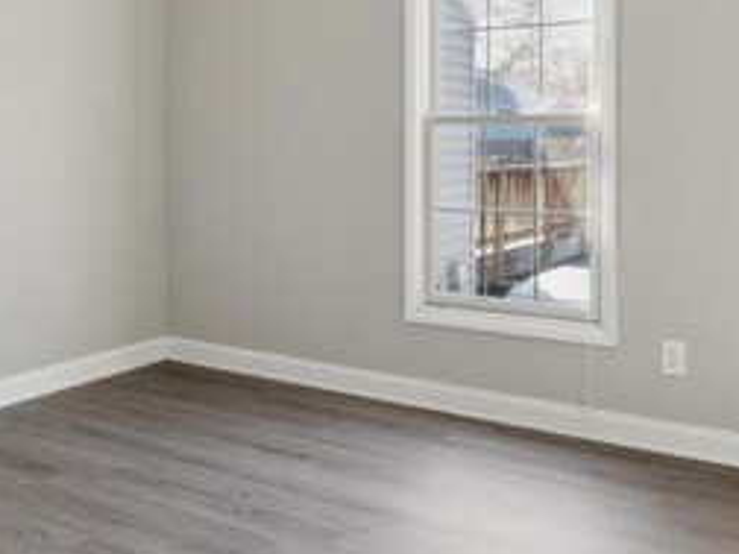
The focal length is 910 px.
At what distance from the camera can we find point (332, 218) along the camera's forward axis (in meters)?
4.43

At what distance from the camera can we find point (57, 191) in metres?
4.36

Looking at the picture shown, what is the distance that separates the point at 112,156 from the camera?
4657mm

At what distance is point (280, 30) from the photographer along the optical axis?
4.46 m

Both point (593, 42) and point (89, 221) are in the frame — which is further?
point (89, 221)

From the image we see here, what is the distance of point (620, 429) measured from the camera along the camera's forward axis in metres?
3.80

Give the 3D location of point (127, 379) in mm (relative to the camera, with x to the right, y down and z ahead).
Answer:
(-1241, 509, 4637)

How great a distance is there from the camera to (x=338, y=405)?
4.27 meters

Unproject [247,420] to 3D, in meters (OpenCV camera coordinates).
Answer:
(-0.54, 0.61, 4.02)

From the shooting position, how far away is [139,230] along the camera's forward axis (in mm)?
4860

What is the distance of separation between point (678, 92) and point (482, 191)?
98 cm

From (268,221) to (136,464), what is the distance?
1554 mm

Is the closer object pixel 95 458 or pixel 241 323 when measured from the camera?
pixel 95 458

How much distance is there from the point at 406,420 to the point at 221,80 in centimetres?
199

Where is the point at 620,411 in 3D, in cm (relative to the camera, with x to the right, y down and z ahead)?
(98, 52, 380)

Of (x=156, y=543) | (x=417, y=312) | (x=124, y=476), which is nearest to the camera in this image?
(x=156, y=543)

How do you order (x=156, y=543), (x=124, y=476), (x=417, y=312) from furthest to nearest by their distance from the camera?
1. (x=417, y=312)
2. (x=124, y=476)
3. (x=156, y=543)

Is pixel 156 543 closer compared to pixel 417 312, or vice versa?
pixel 156 543

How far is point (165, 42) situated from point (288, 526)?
2926mm

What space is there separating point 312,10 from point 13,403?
7.68ft

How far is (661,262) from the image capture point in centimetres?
364

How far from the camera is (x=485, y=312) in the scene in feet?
13.5

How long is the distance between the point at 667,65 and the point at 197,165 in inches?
96.7
